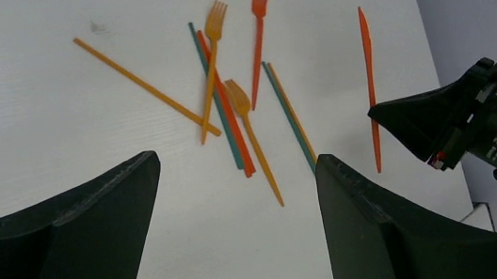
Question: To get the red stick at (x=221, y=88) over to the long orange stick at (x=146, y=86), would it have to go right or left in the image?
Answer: left

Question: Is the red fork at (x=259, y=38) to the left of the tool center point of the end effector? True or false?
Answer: False

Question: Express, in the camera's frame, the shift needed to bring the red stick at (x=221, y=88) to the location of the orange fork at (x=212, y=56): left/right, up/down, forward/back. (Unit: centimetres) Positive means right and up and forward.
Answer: [-1.1, +3.8, -0.9]

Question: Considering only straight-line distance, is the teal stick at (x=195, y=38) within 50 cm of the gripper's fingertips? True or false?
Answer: True

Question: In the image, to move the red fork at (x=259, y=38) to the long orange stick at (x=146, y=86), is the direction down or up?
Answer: down

